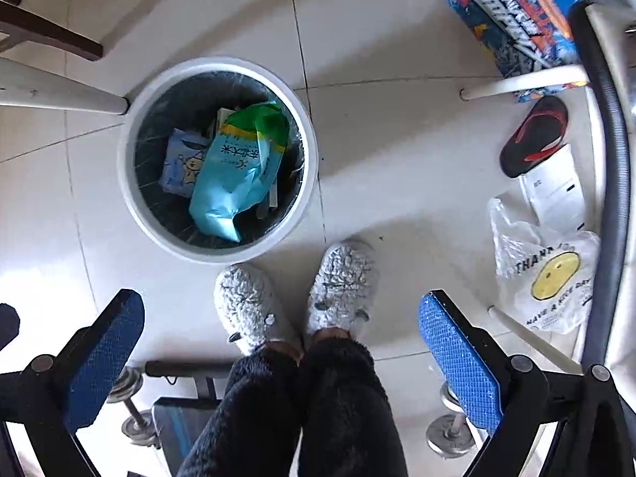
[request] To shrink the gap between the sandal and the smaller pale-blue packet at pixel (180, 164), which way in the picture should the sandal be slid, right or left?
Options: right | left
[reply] left
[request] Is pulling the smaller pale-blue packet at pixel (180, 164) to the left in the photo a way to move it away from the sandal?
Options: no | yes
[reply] yes
